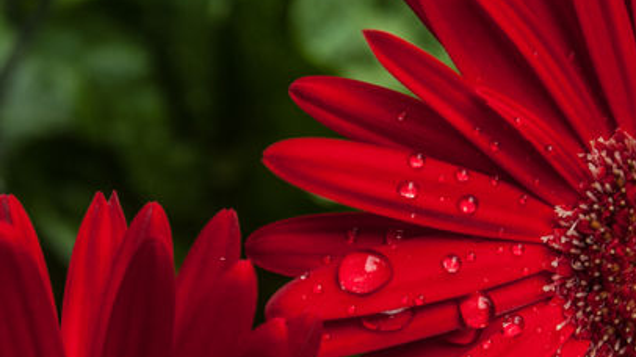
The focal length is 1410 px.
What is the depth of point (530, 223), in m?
0.145
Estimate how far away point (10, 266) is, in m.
0.120
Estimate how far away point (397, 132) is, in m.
0.134
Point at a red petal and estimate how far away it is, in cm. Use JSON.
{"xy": [409, 190], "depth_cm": 13.3}
